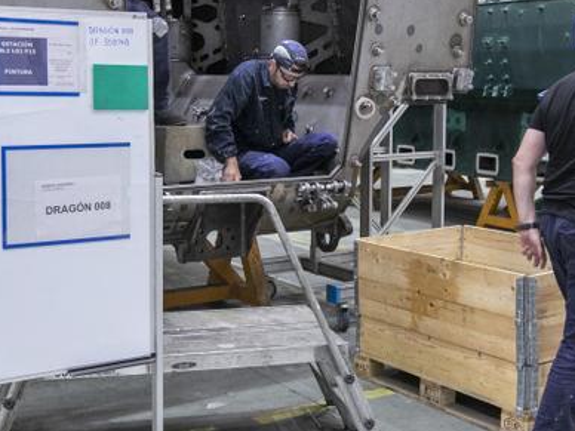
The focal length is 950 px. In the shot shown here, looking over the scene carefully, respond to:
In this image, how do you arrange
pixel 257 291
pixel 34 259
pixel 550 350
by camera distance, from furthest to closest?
pixel 257 291, pixel 550 350, pixel 34 259

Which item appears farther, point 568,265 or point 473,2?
point 473,2

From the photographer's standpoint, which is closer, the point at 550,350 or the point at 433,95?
the point at 550,350

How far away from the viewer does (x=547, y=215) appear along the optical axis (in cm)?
397

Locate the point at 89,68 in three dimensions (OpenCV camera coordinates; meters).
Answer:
(-0.71, -0.53, 3.47)

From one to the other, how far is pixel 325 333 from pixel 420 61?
93.7 inches

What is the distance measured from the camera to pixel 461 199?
13.1 metres

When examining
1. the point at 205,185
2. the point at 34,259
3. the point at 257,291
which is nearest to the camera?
the point at 34,259

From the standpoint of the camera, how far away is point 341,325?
6.49m

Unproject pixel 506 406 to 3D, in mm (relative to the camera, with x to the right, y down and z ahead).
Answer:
(1038, 906, 4483)

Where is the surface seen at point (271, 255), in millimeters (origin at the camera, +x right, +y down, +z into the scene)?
(-141, 372, 8963)

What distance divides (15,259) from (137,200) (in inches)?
19.4

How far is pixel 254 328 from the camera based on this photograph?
14.7 feet

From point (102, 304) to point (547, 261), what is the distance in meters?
2.01

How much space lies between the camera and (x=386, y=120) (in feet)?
19.6

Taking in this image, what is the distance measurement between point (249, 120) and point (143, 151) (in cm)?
265

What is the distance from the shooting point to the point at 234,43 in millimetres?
8569

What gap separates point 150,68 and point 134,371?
46.2 inches

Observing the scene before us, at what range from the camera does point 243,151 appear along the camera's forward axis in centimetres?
631

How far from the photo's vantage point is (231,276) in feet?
23.3

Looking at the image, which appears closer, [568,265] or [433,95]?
[568,265]

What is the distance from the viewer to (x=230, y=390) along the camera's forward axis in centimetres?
533

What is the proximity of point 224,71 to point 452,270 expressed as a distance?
4601 mm
